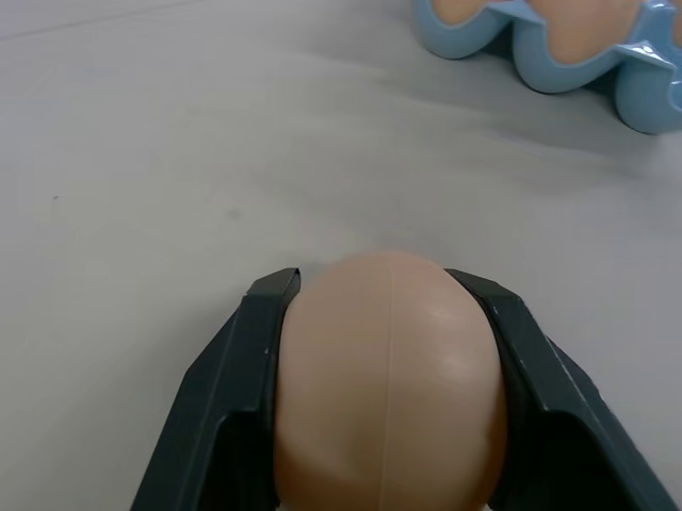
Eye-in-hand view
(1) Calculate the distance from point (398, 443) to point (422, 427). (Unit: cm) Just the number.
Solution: 0.4
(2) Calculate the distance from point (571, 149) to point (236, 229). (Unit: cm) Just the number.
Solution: 12.7
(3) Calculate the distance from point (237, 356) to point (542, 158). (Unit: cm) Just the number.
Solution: 13.4
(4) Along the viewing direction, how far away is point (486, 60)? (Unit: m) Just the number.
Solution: 0.188
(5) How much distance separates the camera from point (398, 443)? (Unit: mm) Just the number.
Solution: 58
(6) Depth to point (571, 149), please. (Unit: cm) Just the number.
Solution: 15.5
